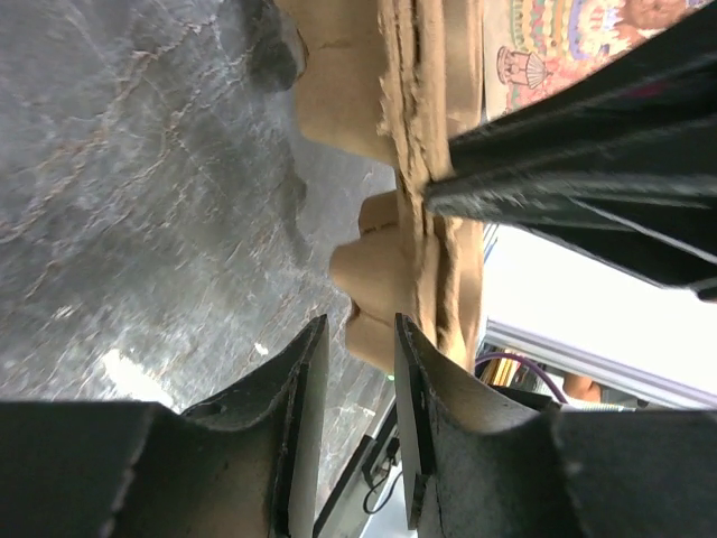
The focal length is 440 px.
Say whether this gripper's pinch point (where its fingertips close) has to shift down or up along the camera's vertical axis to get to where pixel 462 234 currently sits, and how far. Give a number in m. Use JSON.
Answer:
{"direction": "up", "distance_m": 0.031}

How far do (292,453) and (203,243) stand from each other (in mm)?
106

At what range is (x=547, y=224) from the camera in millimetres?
129

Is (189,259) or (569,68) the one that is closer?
(189,259)

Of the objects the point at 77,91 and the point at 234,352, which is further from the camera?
the point at 234,352

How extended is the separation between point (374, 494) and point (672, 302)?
485 mm

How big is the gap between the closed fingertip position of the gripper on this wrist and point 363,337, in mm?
43

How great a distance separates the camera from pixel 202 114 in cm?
14.5

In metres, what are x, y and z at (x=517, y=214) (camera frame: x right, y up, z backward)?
(0.044, 0.016, -0.126)

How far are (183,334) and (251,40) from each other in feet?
0.359

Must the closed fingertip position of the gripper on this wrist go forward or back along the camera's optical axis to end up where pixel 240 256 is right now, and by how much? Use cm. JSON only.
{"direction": "forward", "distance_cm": 3.1}

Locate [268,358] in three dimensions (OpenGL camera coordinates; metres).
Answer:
(-0.048, -0.044, -0.220)

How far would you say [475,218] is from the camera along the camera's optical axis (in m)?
0.132

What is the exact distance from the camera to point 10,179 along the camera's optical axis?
4.04 inches

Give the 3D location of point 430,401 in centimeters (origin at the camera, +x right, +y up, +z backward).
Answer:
(1.2, -2.4, -8.1)

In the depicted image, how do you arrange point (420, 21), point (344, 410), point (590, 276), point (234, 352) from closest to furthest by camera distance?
point (420, 21)
point (234, 352)
point (344, 410)
point (590, 276)

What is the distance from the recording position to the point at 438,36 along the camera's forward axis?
0.099 metres

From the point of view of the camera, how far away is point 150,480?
0.034m

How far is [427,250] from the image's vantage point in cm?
14.5

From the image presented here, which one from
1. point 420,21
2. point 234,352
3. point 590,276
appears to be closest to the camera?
point 420,21

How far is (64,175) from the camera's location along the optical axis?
0.113 m

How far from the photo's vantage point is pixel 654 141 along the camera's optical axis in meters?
0.089

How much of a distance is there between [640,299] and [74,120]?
70.7cm

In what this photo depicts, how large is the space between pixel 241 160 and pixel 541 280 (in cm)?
62.9

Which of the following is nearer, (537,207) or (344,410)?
(537,207)

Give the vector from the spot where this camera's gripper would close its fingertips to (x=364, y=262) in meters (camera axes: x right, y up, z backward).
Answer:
(0.001, 0.022, -0.021)

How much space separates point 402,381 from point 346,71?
0.088m
